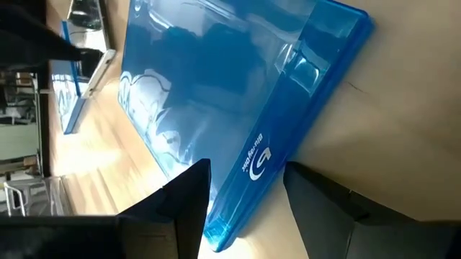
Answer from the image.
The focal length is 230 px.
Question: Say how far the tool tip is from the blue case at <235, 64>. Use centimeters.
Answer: About 5.4 cm from the blue case at <235, 64>.

